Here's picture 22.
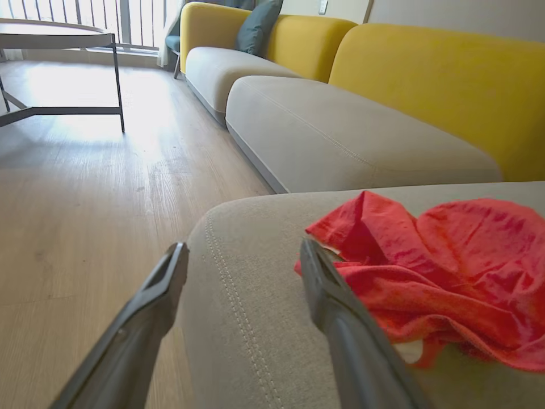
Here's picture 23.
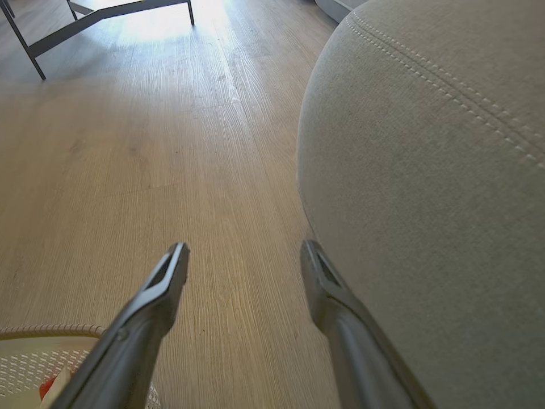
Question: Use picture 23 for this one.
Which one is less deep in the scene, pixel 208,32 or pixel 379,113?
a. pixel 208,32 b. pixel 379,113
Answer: b

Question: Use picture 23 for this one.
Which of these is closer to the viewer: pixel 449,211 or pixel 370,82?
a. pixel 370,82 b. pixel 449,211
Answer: b

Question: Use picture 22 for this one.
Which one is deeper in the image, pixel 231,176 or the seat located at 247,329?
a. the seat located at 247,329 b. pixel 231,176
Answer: b

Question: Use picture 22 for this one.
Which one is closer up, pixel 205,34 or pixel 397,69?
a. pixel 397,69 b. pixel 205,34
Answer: a

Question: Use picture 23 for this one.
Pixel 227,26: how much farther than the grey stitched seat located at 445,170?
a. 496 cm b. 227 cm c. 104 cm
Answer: c

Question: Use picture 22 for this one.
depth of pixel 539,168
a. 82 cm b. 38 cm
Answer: a

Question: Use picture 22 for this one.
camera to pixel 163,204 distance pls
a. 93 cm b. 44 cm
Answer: a

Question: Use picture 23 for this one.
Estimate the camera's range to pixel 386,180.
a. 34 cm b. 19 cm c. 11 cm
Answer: b

